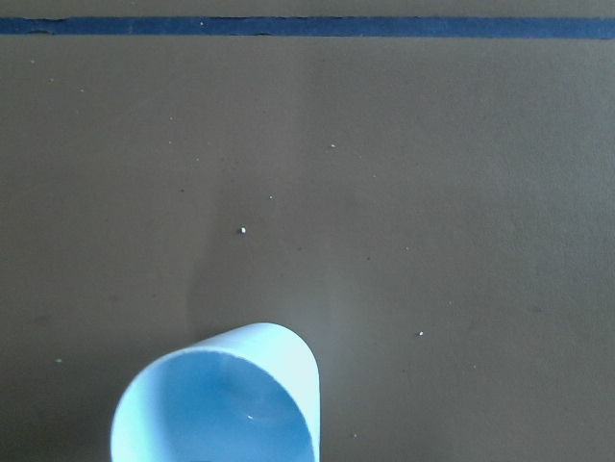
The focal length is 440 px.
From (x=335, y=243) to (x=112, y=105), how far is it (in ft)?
0.479

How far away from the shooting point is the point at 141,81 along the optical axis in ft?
0.805

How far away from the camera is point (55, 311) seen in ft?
0.840

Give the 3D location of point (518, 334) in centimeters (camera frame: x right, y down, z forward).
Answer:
(10.4, 5.2, 21.9)

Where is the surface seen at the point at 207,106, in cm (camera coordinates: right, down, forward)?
(-5.5, -6.6, 24.0)

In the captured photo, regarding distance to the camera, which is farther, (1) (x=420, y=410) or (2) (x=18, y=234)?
(2) (x=18, y=234)

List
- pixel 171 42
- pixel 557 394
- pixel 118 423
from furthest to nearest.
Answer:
pixel 171 42 → pixel 557 394 → pixel 118 423

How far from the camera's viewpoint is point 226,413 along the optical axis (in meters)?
0.232

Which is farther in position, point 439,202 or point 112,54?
point 112,54

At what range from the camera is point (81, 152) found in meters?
0.252

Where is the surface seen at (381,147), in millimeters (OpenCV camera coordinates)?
(37, -42, 227)

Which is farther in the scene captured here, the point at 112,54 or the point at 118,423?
the point at 112,54

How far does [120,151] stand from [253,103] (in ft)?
0.262

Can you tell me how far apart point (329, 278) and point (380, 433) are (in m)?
0.084

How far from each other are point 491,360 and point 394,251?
0.072 metres

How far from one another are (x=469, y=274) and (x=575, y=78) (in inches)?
4.21

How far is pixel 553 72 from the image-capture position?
215 mm

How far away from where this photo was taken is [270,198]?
236 millimetres

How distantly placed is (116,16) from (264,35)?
0.282ft

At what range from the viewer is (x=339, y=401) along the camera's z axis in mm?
233

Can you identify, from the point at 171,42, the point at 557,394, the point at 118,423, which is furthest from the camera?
the point at 171,42

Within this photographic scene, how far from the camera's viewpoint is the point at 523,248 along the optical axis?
0.218 m

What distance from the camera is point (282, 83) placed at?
0.234 metres
